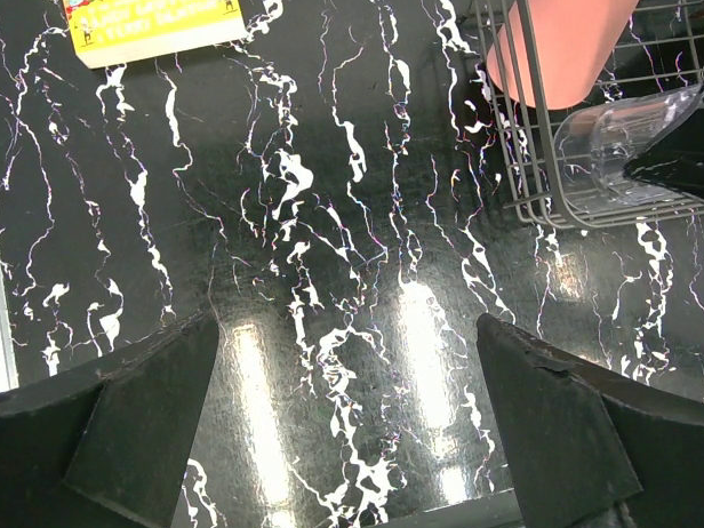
The tumbler at (622,152) from the rack at (525,204), distance in cm?
Answer: My estimate is 9.3 cm.
So how far away from us is the tumbler at (622,152) in this picture in cm?
Answer: I'd say 28.6 cm.
What's the camera depth reading for the rack at (525,204) in cm?
Answer: 37.0 cm or so.
From this vantage point, how far off is pixel (302,332) in cm?
Answer: Somewhere near 35.9 cm.
Looking at this photo, what's the depth of the cup at (559,44) in cm?
Answer: Around 30.3 cm.
is pixel (40,479) nearer to camera compared to pixel (583,312)
Return a boolean.
Answer: true
Can you tell if pixel (223,161) is more than 60 cm away from the camera? Return a boolean.
Answer: false
What is the distance between the camera and pixel (353,98) in cm?
Answer: It's roughly 37.9 cm from the lens.
